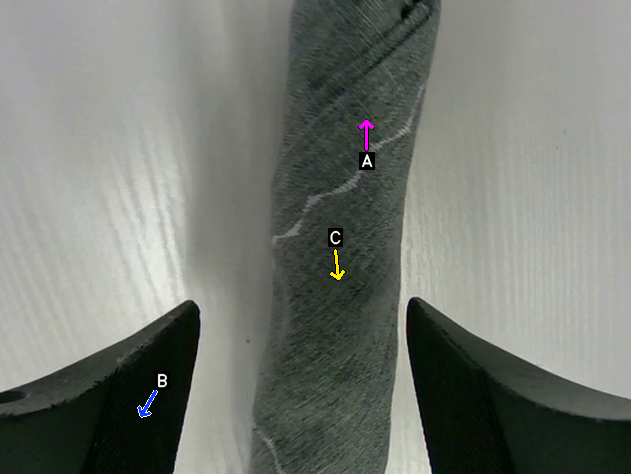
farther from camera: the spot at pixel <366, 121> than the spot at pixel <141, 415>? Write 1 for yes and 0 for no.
1
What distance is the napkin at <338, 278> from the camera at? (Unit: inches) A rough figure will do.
Maybe 6 in.
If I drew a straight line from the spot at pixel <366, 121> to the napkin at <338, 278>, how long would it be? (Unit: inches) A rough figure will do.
They're about 2 in apart.
